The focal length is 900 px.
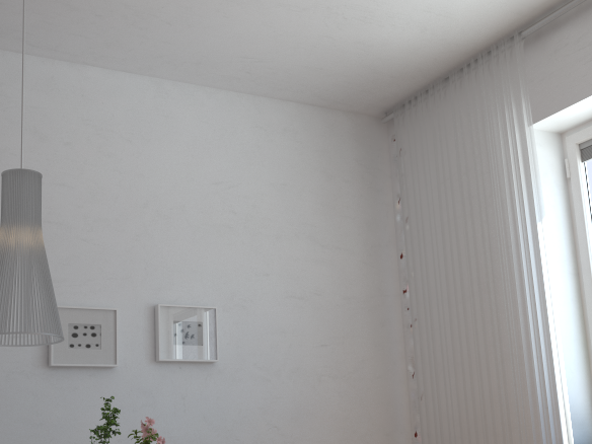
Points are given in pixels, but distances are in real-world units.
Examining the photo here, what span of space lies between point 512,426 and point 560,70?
65.1 inches

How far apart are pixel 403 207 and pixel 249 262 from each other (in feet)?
3.10

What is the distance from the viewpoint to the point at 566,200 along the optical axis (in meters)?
4.34

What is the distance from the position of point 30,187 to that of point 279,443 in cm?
202

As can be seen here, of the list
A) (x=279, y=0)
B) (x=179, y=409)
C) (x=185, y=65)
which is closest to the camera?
(x=279, y=0)

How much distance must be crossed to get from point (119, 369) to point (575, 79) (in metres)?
2.47

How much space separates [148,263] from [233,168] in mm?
729

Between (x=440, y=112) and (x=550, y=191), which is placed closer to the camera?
(x=550, y=191)

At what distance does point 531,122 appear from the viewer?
4.21 metres

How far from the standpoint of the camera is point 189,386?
169 inches

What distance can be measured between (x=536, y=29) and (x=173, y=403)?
8.05 ft

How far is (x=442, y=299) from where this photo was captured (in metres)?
4.62

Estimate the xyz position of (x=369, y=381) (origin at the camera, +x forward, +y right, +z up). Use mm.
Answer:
(4825, 398, -864)

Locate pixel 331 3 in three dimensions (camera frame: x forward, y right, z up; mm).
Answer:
(4040, 159, 963)

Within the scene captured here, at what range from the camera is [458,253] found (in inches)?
179

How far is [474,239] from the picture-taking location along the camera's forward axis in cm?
445

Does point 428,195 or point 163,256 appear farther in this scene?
point 428,195

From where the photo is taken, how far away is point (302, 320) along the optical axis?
186 inches

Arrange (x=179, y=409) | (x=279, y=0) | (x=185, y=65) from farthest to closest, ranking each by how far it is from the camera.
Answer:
(x=185, y=65), (x=179, y=409), (x=279, y=0)

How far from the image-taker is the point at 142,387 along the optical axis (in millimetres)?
4183

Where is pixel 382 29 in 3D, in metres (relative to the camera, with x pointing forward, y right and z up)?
(4.30, 0.41, 0.90)

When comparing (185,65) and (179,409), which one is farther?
(185,65)

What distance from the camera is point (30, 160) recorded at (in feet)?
13.8
